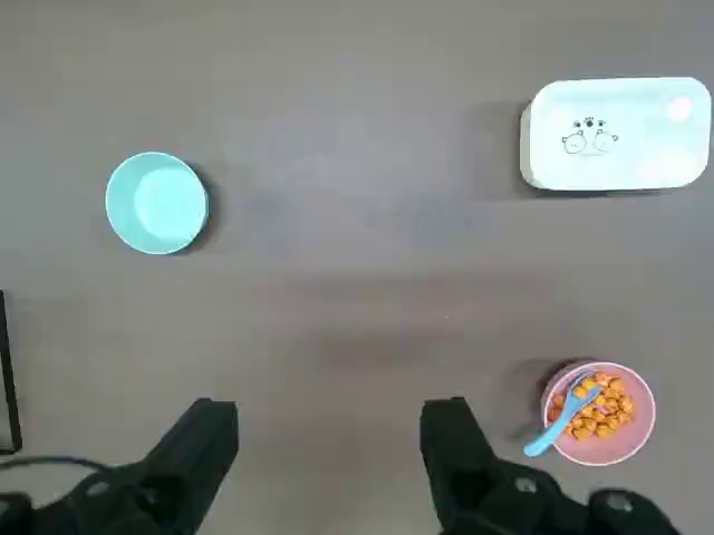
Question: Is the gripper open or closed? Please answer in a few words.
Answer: It appears open.

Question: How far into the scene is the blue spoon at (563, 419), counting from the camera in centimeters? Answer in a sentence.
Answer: It's about 53.7 cm away.

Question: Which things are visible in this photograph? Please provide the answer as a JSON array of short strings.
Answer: ["turquoise bowl", "pale rectangular container with a cartoon animal design", "pink bowl", "small orange-brown pieces", "blue spoon", "two black robotic grippers or arm parts", "black-edged object", "black cable", "grey tabletop"]

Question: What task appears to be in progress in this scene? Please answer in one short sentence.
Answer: A robot appears to be preparing to handle food and tableware, possibly by using a spoon to transfer the food between bowls.

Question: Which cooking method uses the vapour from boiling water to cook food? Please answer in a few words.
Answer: Steaming.

